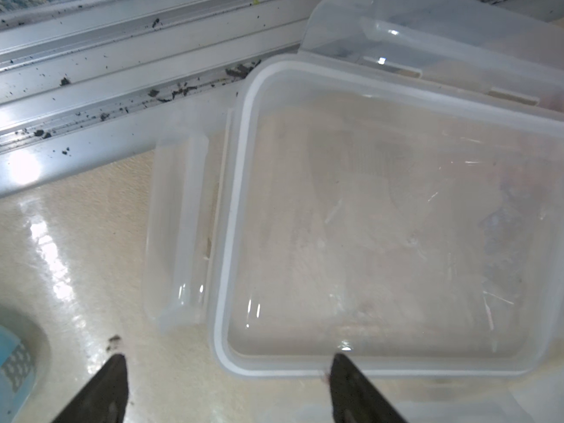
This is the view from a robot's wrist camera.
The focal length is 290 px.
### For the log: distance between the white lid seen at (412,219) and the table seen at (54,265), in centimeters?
17.3 cm or so.

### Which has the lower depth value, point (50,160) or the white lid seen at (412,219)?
Closer: point (50,160)

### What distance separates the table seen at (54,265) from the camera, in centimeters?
Roughly 11.2 cm.

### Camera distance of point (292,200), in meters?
Roughly 0.141 m from the viewpoint.

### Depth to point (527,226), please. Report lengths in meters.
Its depth is about 0.189 m.

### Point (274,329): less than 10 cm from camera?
No.

